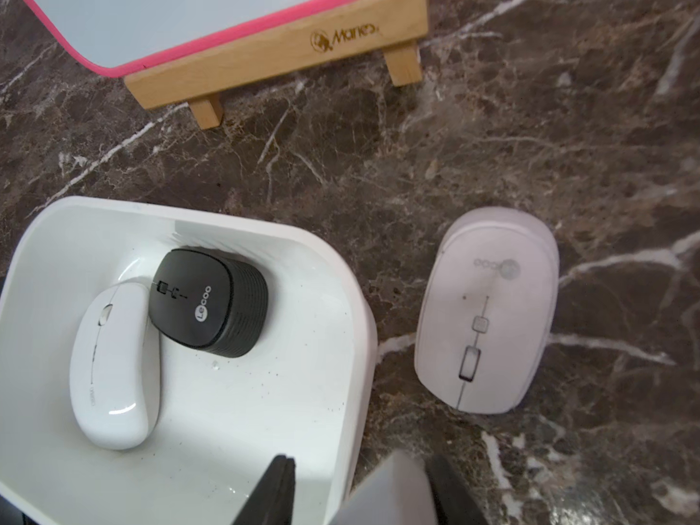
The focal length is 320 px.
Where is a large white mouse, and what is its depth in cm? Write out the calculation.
Position in the image: (493, 285)
Edge pixels: (460, 409), (514, 210)
Apparent span = sqrt((514 - 460)^2 + (409 - 210)^2) = 206 px
Real span ≈ 9.6 cm
Distance = focal length * real span / apparent span = 320 * 9.6 / 206 = 14.9 cm
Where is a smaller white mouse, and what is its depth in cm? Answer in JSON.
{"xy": [114, 376], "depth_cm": 21.8}
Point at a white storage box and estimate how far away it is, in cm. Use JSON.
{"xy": [143, 506], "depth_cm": 19.3}
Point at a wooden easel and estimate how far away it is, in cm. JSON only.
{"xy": [361, 27], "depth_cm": 16.4}
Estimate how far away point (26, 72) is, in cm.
36.2
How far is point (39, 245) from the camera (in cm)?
21.9
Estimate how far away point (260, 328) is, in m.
0.211
